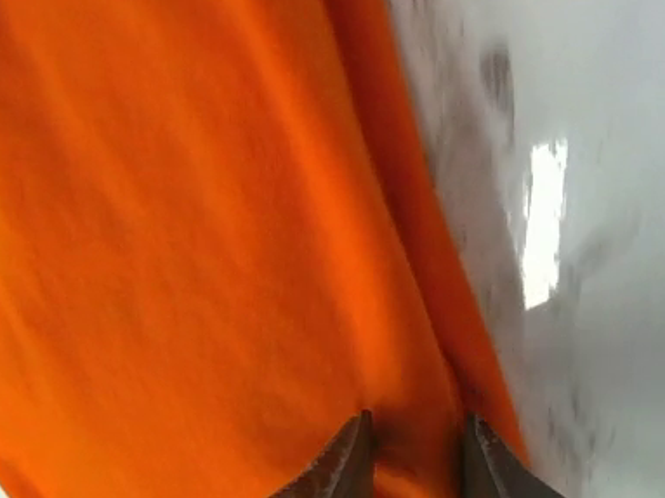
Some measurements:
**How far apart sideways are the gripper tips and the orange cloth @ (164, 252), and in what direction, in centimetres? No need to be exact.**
left by 7 cm

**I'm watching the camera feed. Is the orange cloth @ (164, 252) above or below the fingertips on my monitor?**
above

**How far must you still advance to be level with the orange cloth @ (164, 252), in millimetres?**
52 mm

